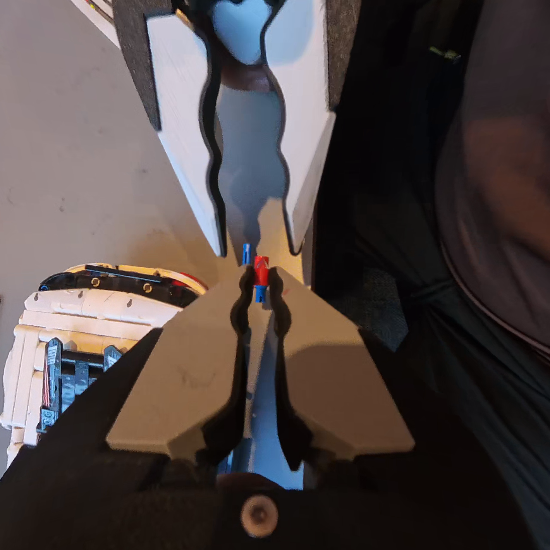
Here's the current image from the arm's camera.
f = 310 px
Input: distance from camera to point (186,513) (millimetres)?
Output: About 46 millimetres
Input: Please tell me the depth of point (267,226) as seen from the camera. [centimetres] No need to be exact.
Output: About 23 centimetres
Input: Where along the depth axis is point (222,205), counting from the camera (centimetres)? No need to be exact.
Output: About 16 centimetres
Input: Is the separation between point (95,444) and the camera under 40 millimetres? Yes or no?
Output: No
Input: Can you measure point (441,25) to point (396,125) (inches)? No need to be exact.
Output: About 13 inches
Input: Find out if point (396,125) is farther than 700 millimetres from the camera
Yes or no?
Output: No
